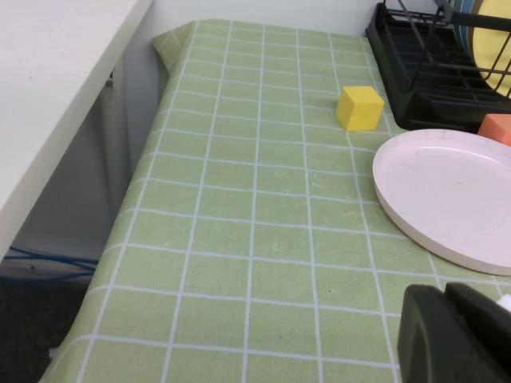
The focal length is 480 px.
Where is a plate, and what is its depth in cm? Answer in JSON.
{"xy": [442, 181], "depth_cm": 48.3}
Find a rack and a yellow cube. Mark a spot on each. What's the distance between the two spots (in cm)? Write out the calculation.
Rack: at (437, 88), depth ≈ 59.5 cm
Yellow cube: at (361, 105), depth ≈ 52.5 cm
Difference in the image plane ≈ 11.3 cm
Depth difference = 59.5 − 52.5 = 7.0 cm
Distance = √(difference in the image plane² + depth difference²) = √(11.3² + 7.0²) = 13.3 cm
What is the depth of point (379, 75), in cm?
67.3
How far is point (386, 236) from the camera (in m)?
0.414
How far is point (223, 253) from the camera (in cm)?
38.4
